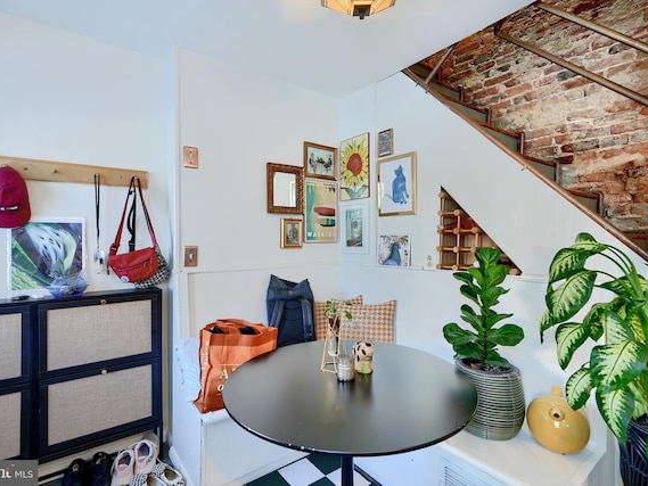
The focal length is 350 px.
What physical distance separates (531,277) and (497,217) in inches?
15.2

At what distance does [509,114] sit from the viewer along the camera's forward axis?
8.12ft

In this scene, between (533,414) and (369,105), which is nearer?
(533,414)

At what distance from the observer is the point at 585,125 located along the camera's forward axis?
2083mm

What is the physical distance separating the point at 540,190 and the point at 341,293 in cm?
174

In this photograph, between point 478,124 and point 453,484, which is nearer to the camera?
point 453,484

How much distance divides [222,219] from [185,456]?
150 centimetres

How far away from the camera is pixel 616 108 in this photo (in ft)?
6.44

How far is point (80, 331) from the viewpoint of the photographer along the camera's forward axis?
1955mm

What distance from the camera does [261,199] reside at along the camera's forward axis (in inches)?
105

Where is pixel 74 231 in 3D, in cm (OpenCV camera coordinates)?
(-152, -7, 211)

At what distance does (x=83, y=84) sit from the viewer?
216 centimetres

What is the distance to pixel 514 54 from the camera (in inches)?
97.2

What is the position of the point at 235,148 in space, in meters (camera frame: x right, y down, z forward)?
(-0.65, -0.69, 2.53)

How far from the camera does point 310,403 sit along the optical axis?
116 centimetres

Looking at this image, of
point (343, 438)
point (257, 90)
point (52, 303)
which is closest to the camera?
point (343, 438)

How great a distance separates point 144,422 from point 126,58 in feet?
7.77

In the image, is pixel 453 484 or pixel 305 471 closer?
pixel 453 484

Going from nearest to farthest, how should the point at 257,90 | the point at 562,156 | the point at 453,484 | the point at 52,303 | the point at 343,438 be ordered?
the point at 343,438 → the point at 453,484 → the point at 52,303 → the point at 562,156 → the point at 257,90

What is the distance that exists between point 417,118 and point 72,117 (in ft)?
7.34

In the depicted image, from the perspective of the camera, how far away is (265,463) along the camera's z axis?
2.02 meters

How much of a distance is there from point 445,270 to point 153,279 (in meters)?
1.90

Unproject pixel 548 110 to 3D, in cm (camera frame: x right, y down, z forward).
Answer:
(146, -86, 226)
